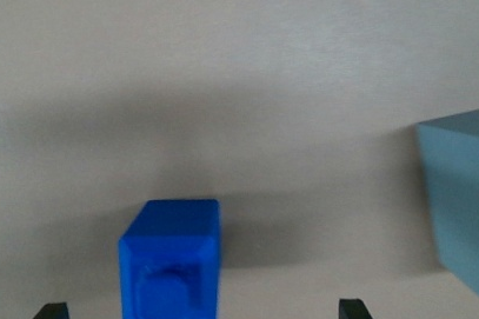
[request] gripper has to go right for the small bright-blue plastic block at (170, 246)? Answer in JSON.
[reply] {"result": false}
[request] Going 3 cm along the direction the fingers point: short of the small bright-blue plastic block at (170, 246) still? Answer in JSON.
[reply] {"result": true}
